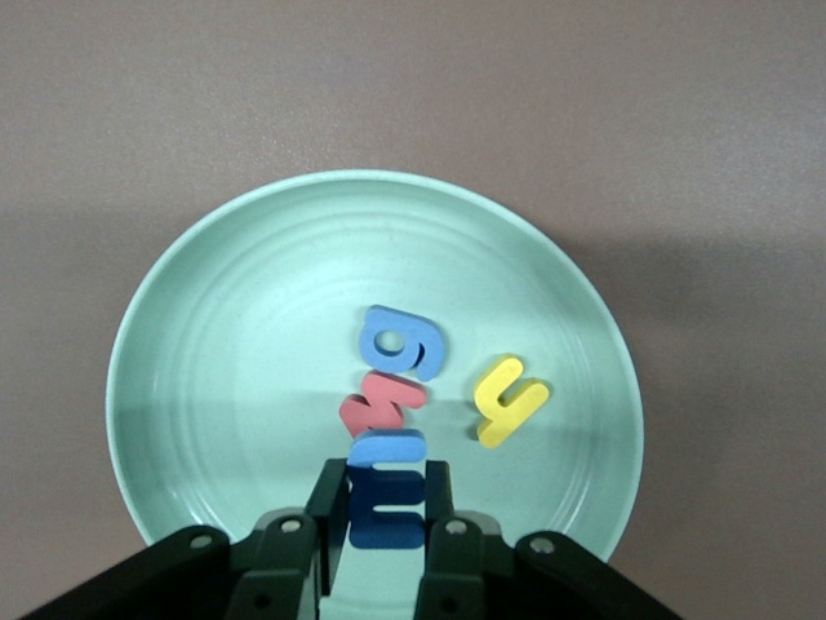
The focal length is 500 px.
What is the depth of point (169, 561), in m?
0.107
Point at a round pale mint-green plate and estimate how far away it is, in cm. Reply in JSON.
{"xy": [236, 364], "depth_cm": 20.6}
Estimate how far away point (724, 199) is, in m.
0.184
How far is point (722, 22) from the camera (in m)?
0.172
